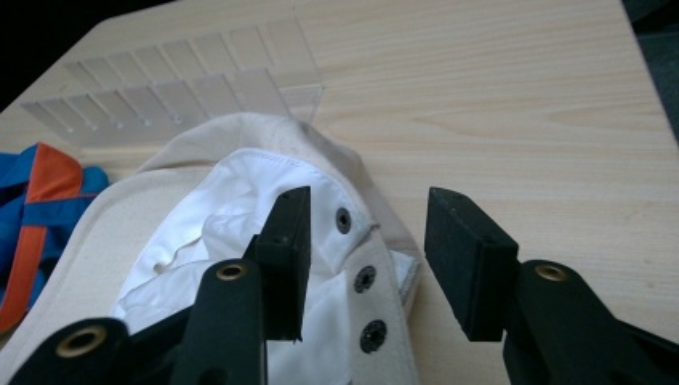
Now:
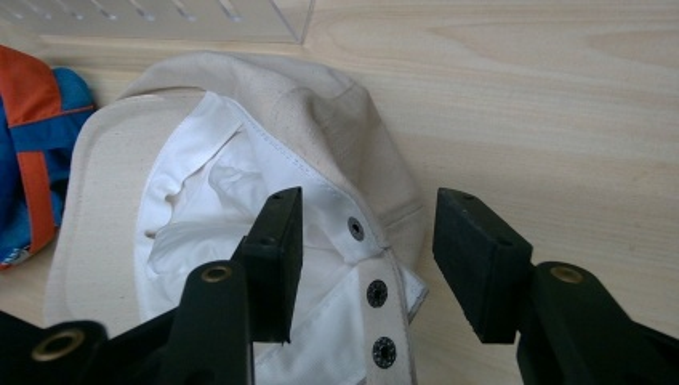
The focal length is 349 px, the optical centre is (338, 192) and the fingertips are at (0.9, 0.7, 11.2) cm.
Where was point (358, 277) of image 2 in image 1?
[345, 275]
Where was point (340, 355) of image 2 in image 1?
[321, 354]
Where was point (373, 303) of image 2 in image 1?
[361, 290]
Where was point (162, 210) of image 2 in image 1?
[148, 282]
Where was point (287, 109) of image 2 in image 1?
[283, 127]
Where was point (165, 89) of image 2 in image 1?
[179, 164]
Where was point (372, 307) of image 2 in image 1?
[359, 293]
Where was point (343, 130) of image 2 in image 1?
[336, 156]
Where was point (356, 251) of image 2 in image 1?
[343, 246]
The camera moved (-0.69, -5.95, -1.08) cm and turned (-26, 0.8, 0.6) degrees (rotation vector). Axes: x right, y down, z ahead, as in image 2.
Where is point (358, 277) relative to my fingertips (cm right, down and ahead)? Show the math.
Same point in image 1: (345, 275)
Lens distortion: small
Corrected for the turn = (345, 275) rotated by (26, -0.8, -0.6) degrees = (340, 114)
Parallax in y = 114 - 277 = -163 px
Pixels from centre = 114 - 192 = -78 px
Depth = (focal length * move down - pixels from centre * move ahead) / parallax = (349 * (-5.95) - (-78) * (-1.08)) / (-163) = (-2076.55 - 84.24) / (-163) = -2160.79 / (-163) = 13.3 cm
Right of the camera = (x - centre x) * depth / focal length = (358 - 338) * 13.3 / 349 = 0.8 cm
Down from the camera = (y - centre y) * depth / focal length = (277 - 192) * 13.3 / 349 = 3.2 cm
From the fingertips = (right, down, depth) - fingertips = (0.8, 3.2, 13.3) - (0.9, 0.7, 11.2) = (-0.1, 2.5, 2.1) cm
Between the fingers? no
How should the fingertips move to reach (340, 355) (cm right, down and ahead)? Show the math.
Same point in image 1: (321, 354)
Lens distortion: small
Corrected for the turn = (321, 354) rotated by (26, -0.8, -0.6) degrees = (319, 186)
Parallax in y = 186 - 355 = -169 px
Pixels from centre = 186 - 192 = -6 px
Depth = (focal length * move down - pixels from centre * move ahead) / parallax = (349 * (-5.95) - (-6) * (-1.08)) / (-169) = (-2076.55 - 6.48) / (-169) = -2083.03 / (-169) = 12.3 cm
Right of the camera = (x - centre x) * depth / focal length = (340 - 338) * 12.3 / 349 = 0.1 cm
Down from the camera = (y - centre y) * depth / focal length = (355 - 192) * 12.3 / 349 = 5.7 cm
From the fingertips = (right, down, depth) - fingertips = (0.1, 5.7, 12.3) - (0.9, 0.7, 11.2) = (-0.8, 5.0, 1.1) cm
Between the fingers? no
